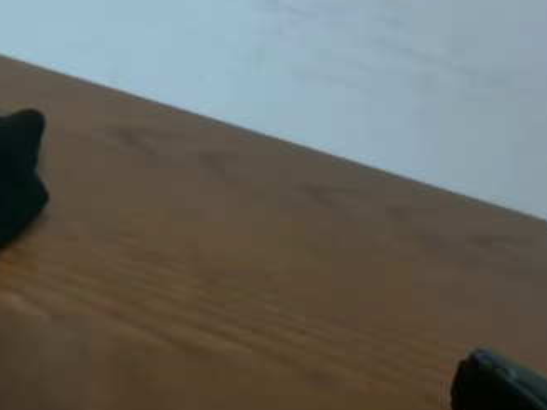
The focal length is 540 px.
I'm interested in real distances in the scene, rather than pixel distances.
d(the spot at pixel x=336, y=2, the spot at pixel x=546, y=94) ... 27 cm
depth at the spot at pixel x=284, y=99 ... 61 cm
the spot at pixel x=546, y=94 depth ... 64 cm
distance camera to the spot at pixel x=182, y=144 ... 53 cm
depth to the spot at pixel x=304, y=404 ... 32 cm
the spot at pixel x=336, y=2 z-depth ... 56 cm
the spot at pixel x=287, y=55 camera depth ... 58 cm
